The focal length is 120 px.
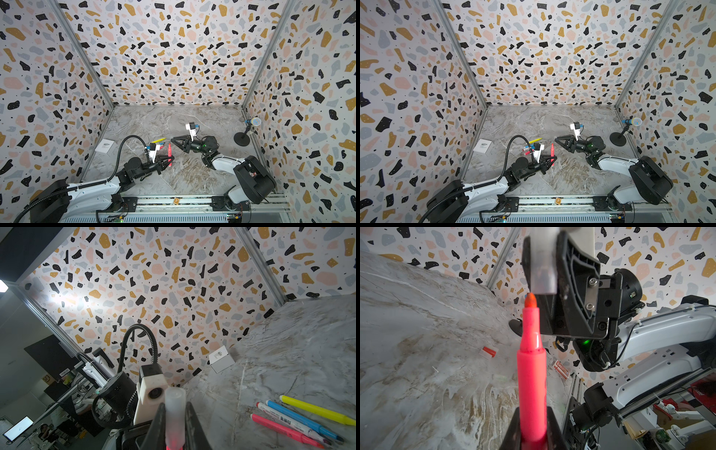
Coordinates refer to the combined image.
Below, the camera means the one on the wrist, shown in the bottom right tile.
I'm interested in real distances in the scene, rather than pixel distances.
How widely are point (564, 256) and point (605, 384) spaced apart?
38.9 cm

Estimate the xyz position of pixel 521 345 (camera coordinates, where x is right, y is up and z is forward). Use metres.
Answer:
(-0.007, -0.001, 0.060)

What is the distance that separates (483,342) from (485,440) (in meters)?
0.25

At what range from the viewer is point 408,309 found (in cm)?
31.0

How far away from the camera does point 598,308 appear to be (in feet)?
0.42

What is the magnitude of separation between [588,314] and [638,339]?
0.20m

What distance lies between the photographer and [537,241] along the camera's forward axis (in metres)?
0.06

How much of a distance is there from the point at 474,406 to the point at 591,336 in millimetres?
258

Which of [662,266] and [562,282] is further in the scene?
[662,266]

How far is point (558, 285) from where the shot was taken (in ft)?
0.24

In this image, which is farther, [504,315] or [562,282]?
[504,315]

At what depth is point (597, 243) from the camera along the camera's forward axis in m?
0.57

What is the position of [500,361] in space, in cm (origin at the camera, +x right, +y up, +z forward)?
(-11.4, -5.4, 39.3)

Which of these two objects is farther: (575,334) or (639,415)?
(639,415)

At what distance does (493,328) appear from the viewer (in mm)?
496

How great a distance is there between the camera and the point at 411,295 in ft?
1.13

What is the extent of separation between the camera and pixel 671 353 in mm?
299
